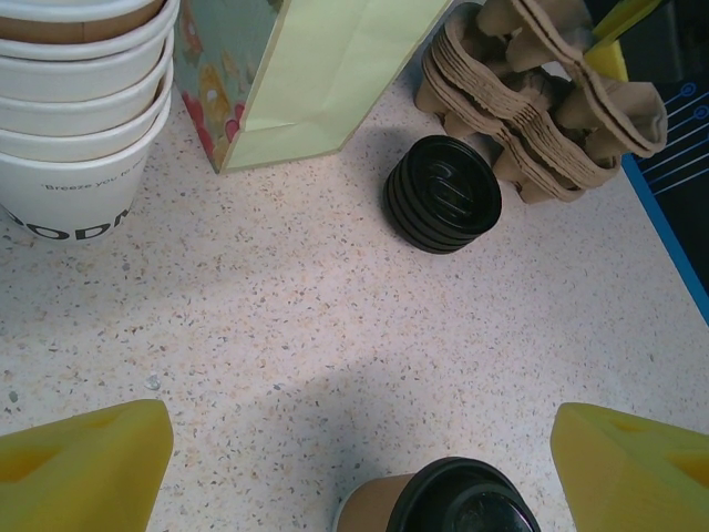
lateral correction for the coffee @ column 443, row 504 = right
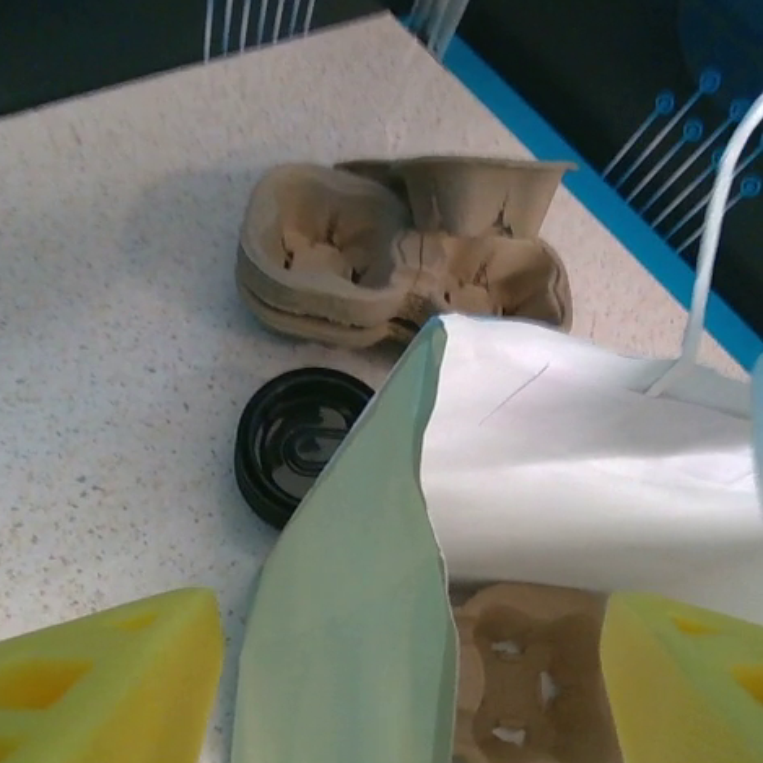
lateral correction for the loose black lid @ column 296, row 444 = left
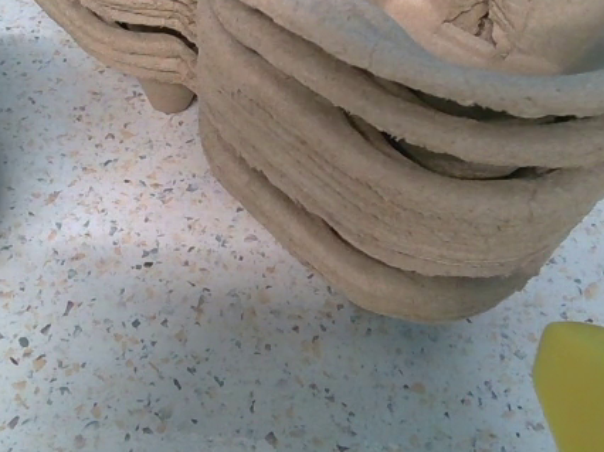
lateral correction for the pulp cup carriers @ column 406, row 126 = right
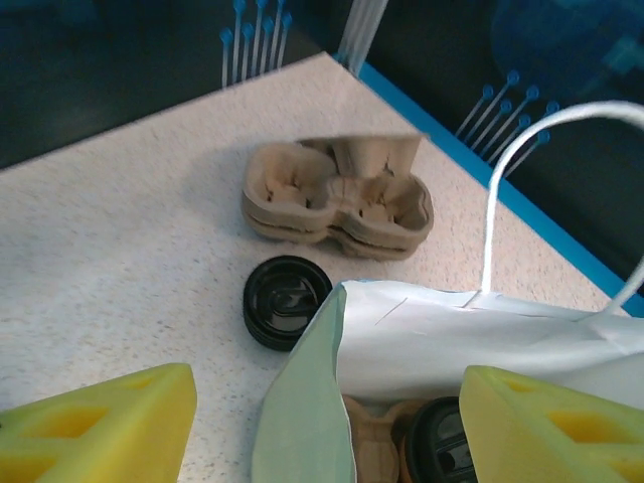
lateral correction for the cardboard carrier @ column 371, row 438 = right
